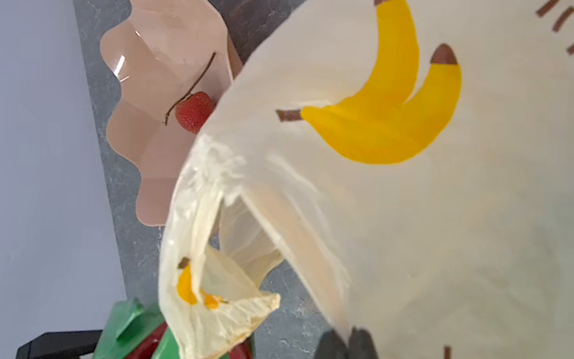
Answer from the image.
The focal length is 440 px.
Operator: the depth at the spot at pixel [177, 100]?
Robot: 51.2 centimetres
Operator: Give a pixel on the dish, and its distance along the optical axis in centimetres.
Robot: [161, 49], 49.3 centimetres
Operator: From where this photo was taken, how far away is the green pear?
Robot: no green pear in this image
Operator: Based on this photo, what's the distance between the spot at pixel [125, 83] and the spot at pixel [144, 170]?
Robot: 9.4 centimetres
